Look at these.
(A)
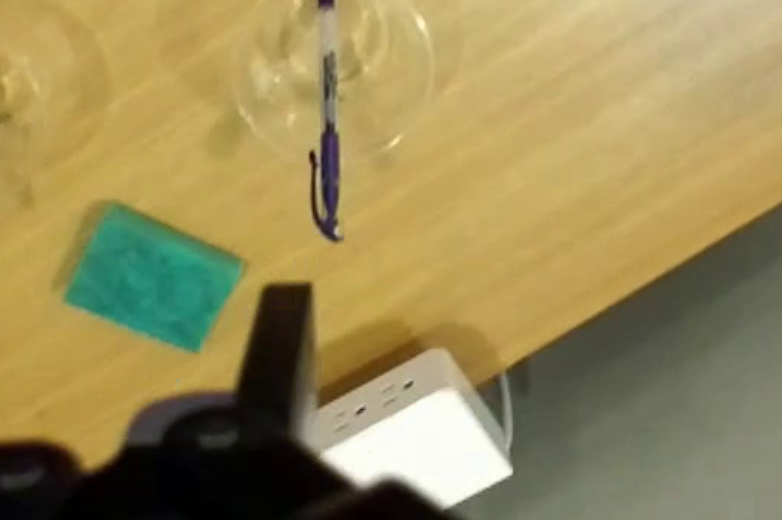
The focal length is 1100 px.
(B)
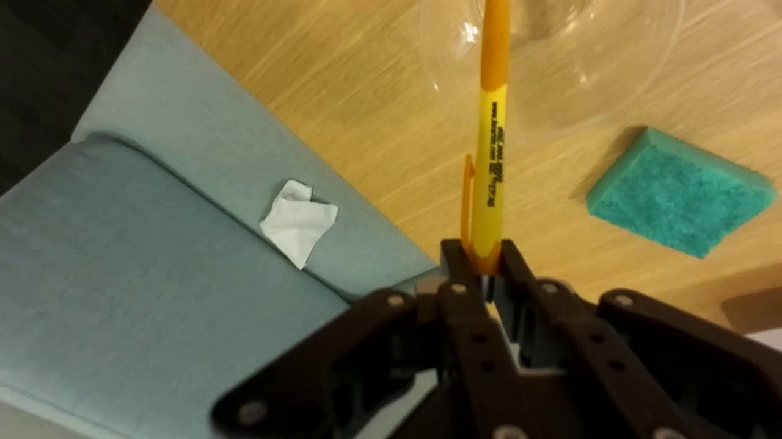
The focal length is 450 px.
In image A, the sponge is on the left.
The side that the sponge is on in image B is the right.
